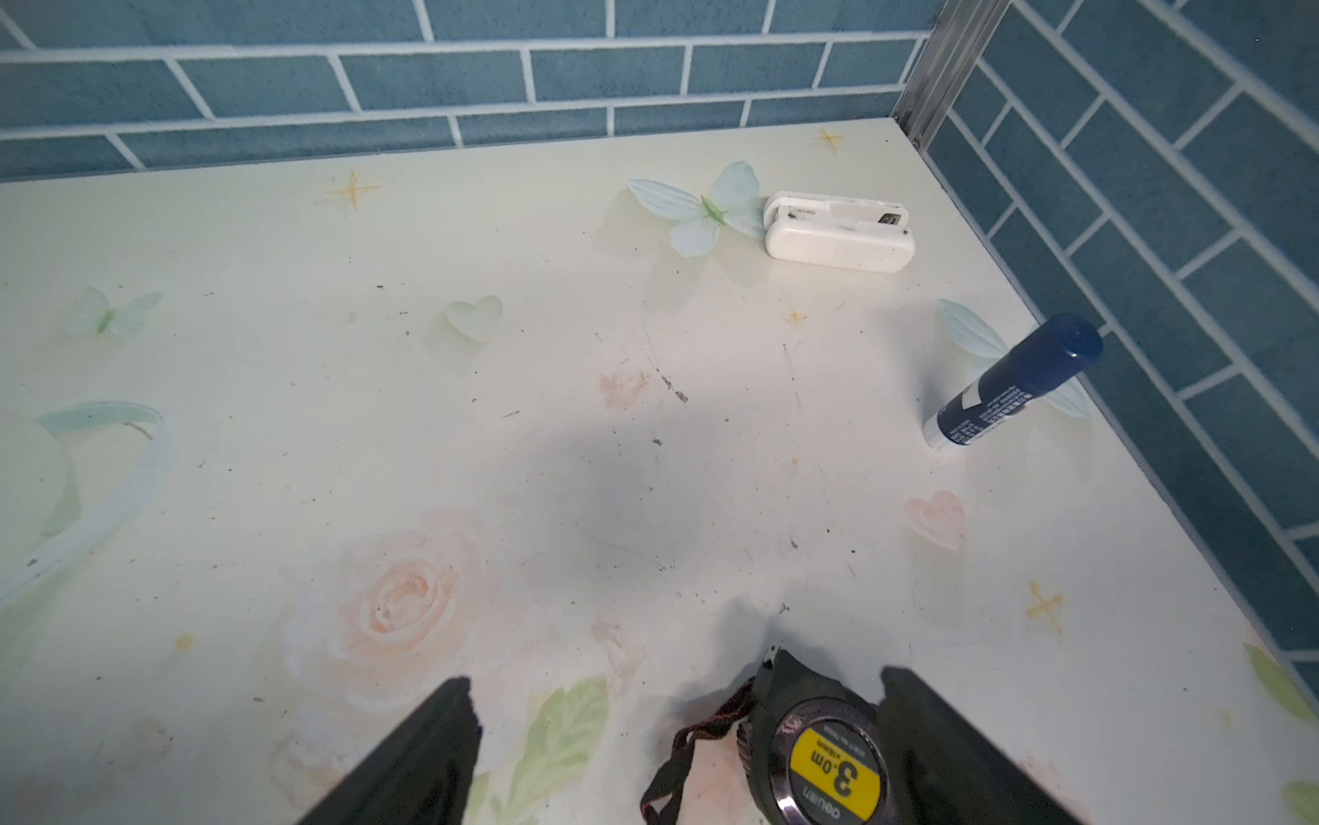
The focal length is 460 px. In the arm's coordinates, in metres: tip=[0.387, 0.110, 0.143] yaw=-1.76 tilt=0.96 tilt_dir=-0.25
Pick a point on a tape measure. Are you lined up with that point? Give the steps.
Tape measure: pixel (808, 734)
Going straight down, the gripper lands at: (642, 693)
Error right in the image ≈ 0.062 m
Error up in the image ≈ -0.012 m
Image right, in the arm's axes = (cos(yaw), sin(yaw)) = (cos(-1.76), sin(-1.76)) = (-0.188, -0.982)
Image up, in the arm's axes = (-sin(yaw), cos(yaw)) = (0.982, -0.188)
Move = error right · image right + error up · image up = 0.062 · (-0.188, -0.982) + (-0.012) · (0.982, -0.188) = (-0.023, -0.059) m
Goal = tip + move = (0.387, 0.110) + (-0.023, -0.059) = (0.364, 0.051) m
Length of the move = √((-0.023)² + (-0.059)²) = 0.063 m
Lined up (within 0.02 m)? 0.063 ≥ 0.02, so no
